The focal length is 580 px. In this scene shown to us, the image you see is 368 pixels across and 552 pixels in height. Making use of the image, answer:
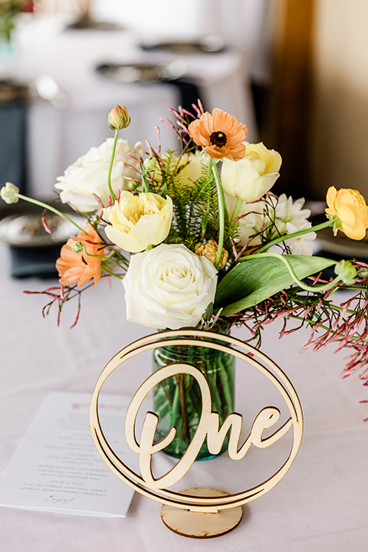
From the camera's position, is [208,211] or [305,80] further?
[305,80]

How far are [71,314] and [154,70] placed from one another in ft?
4.78

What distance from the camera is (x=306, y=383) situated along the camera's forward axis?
2.83 feet

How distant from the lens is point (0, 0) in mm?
2389

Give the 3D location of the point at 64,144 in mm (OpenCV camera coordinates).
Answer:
(-431, -473, 2086)

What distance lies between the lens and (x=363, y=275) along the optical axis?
534mm

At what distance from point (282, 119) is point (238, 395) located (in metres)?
2.89

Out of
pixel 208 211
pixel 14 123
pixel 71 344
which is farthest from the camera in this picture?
pixel 14 123

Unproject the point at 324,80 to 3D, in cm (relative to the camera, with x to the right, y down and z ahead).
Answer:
(77, -108, 319)

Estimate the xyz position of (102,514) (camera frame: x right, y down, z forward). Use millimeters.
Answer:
(-89, 259, 632)

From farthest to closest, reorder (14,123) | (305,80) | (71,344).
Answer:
(305,80) > (14,123) > (71,344)

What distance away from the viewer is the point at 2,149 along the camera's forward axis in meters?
2.05

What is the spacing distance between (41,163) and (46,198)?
871mm

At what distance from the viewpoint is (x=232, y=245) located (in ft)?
1.80

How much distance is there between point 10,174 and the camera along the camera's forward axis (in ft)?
6.86

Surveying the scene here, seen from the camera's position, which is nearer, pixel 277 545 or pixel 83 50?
pixel 277 545

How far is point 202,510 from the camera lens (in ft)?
1.98

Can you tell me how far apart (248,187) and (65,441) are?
413 millimetres

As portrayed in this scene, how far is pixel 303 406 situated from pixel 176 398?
23 centimetres

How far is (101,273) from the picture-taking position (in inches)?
23.6

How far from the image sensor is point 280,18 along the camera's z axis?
3326 millimetres

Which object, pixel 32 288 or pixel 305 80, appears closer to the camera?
pixel 32 288

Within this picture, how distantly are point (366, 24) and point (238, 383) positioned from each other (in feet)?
8.09
